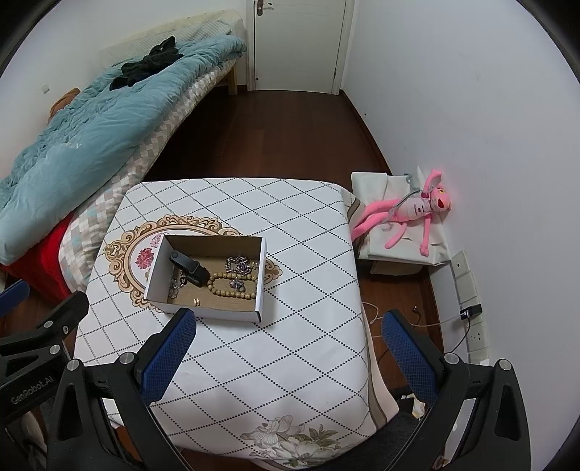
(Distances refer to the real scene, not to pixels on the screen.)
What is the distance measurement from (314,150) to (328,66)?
3.852 ft

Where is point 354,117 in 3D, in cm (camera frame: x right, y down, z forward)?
(54.9, -107.1, 159.2)

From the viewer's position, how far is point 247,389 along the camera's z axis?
0.936 feet

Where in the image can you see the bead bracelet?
(231,284)

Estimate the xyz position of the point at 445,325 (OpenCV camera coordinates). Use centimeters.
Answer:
(59.3, 30.1, 65.5)

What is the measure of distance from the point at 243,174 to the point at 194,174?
0.293 metres

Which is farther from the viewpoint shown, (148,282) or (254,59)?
(254,59)

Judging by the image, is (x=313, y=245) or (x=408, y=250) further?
(x=408, y=250)

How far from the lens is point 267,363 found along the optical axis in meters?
0.310

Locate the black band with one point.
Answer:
[190,269]

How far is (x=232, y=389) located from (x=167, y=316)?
16.5 cm

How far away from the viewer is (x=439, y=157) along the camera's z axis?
678 millimetres

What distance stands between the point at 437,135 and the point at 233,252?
868 mm

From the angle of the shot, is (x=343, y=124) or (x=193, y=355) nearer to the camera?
(x=193, y=355)

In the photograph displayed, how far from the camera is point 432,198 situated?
26.00 inches

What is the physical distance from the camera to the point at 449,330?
0.624 meters

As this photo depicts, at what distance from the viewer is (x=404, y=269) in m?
0.771

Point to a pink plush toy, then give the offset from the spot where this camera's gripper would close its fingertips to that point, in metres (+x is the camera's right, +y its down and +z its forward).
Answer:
(409, 216), offset (0.454, -0.149, 0.619)

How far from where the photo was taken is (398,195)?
84.1cm

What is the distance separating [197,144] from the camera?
1305mm
